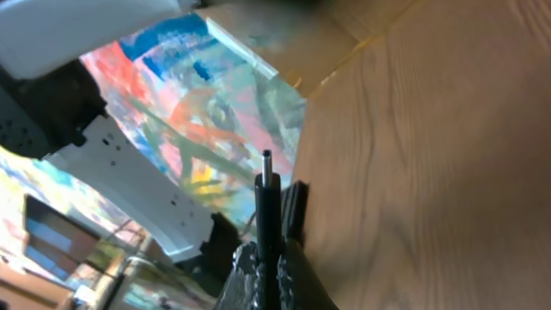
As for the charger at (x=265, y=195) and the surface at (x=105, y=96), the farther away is the surface at (x=105, y=96).
